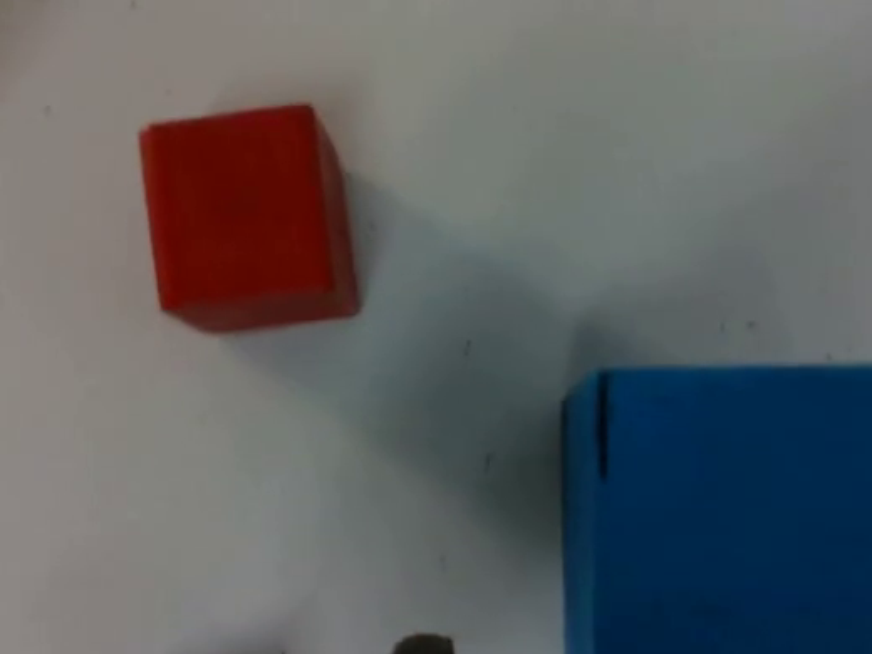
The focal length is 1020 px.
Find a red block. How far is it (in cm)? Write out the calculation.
Position in the image: (243, 207)
Edge pixels: (234, 113), (264, 327)
Apparent size = √((264 - 234)² + (327 - 113)²) = 216 px
Actual size ≈ 3.8 cm
Distance = focal length · actual size / apparent size = 1020 · 3.8 / 216 = 17.9 cm
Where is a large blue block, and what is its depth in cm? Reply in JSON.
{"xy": [755, 542], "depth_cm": 14.2}
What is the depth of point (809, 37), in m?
0.203
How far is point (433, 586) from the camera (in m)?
0.192
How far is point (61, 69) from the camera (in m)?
0.196
